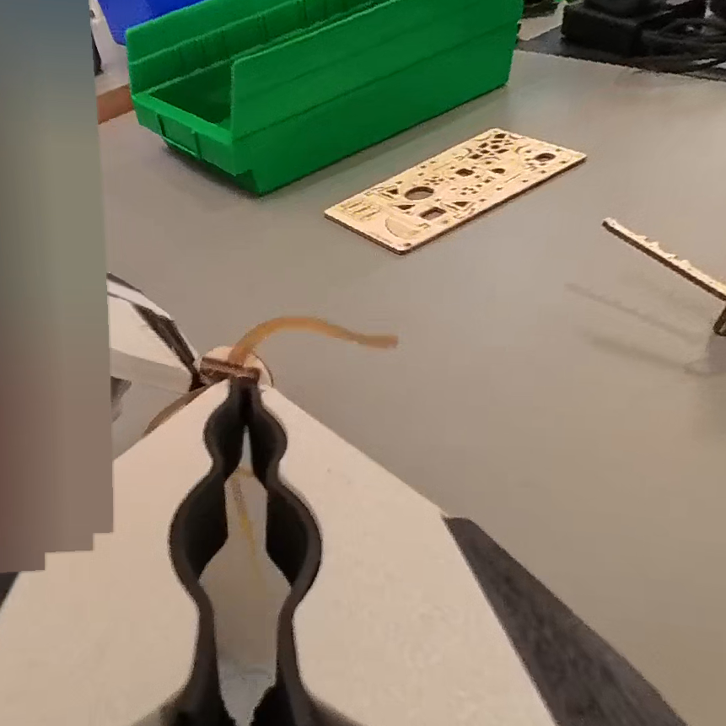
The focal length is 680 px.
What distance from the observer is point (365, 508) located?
9.6cm

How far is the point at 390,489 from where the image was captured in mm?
102

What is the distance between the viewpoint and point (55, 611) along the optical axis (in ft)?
0.23

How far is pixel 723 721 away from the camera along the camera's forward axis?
0.22m

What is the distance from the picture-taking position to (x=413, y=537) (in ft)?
0.30

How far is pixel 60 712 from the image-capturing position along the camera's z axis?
6.0cm

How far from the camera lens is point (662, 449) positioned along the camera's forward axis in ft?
1.03

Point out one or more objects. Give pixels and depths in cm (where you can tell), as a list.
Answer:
- green bin (319,72): 54.4 cm
- punched wooden parts sheet (455,186): 52.8 cm
- band (319,330)

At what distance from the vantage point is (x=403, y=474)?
31.5 cm
